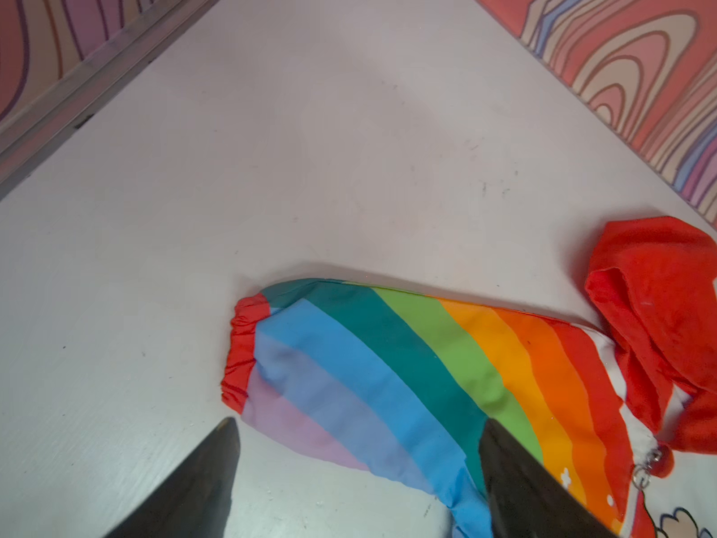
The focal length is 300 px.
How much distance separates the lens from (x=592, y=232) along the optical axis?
0.369 metres

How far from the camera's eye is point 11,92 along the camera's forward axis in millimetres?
234

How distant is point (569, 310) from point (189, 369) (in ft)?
1.227

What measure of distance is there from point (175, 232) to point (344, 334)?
14.9cm

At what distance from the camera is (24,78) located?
0.777ft

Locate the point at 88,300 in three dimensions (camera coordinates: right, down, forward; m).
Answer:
(-0.185, 0.020, 0.203)

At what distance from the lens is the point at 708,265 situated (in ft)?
1.205

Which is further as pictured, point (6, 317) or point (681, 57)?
point (681, 57)

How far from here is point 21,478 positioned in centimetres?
17.8

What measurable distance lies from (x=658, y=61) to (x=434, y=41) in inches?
11.02

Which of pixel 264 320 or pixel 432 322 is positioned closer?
pixel 264 320

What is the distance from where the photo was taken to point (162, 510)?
0.062 m

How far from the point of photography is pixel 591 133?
0.400 m

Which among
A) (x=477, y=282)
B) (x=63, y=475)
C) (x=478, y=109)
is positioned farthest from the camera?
(x=478, y=109)

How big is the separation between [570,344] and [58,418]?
1.372 ft

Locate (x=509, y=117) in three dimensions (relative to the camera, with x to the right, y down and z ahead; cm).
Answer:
(18.0, -17.0, 36.0)

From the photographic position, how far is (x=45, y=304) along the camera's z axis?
0.641 ft
